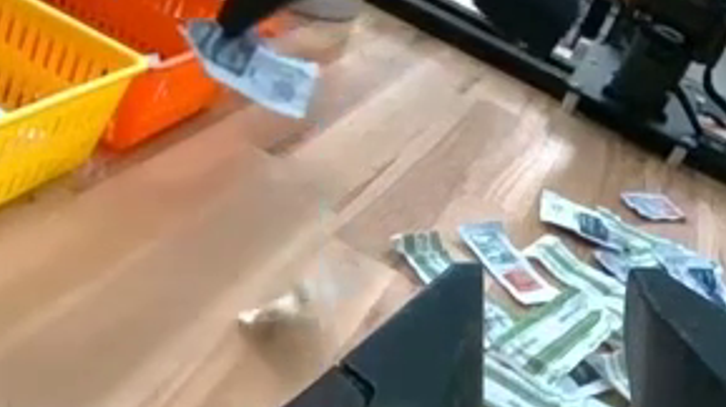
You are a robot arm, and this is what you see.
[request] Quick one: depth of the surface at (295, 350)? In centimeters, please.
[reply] 34.2 cm
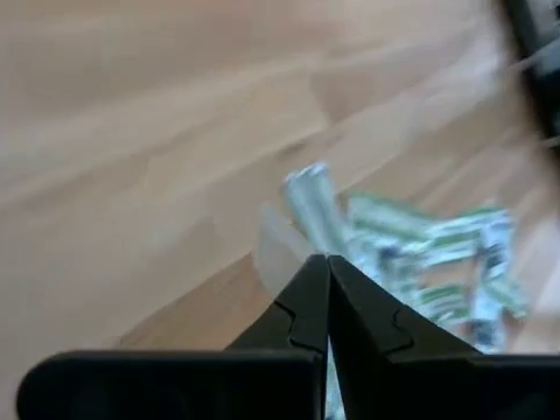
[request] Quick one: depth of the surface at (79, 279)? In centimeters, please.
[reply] 16.4 cm
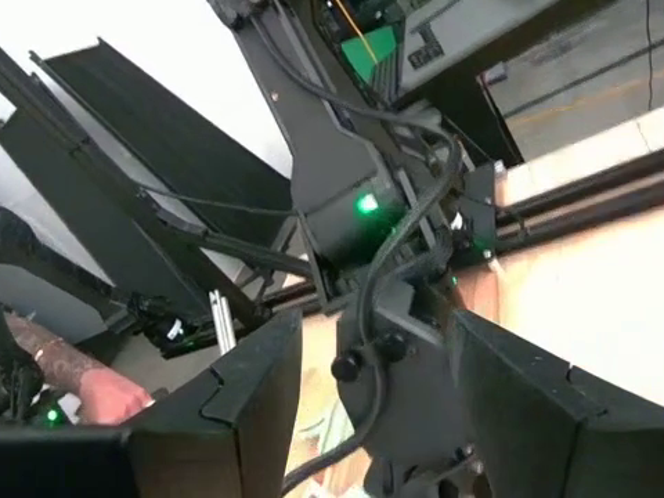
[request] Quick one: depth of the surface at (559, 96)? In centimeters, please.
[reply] 275.4 cm
